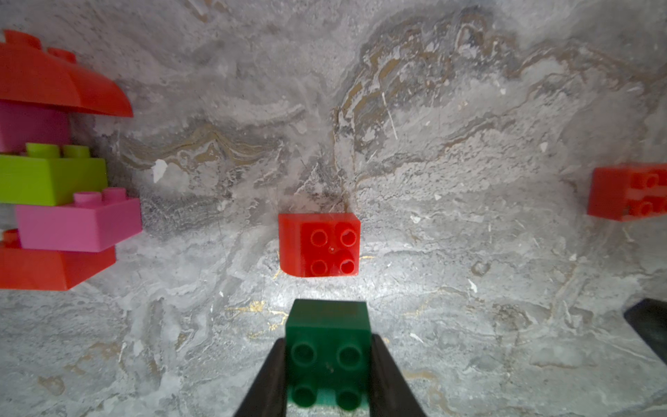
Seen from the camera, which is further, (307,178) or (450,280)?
(450,280)

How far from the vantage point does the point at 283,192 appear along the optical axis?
5.57 inches

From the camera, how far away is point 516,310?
18.0 centimetres

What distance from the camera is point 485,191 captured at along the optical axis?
155 millimetres

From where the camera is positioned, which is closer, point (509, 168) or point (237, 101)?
point (237, 101)

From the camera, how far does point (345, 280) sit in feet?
0.520

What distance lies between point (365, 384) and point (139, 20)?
0.184 metres

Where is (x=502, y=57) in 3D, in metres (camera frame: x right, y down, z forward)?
(0.103, -0.086, 0.137)

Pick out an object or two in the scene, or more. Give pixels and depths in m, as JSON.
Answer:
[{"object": "dark green brick", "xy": [329, 355], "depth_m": 0.082}]

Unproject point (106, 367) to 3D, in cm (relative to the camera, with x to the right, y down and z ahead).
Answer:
(-14.6, 9.5, 15.4)

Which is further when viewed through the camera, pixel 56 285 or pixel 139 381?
pixel 139 381

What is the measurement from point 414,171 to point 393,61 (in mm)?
60

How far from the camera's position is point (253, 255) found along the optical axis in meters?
0.148

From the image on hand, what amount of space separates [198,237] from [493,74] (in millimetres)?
199

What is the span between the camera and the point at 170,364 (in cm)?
15.9

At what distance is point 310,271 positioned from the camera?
132 millimetres

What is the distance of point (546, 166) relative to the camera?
156 millimetres

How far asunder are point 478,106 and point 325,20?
0.101 m
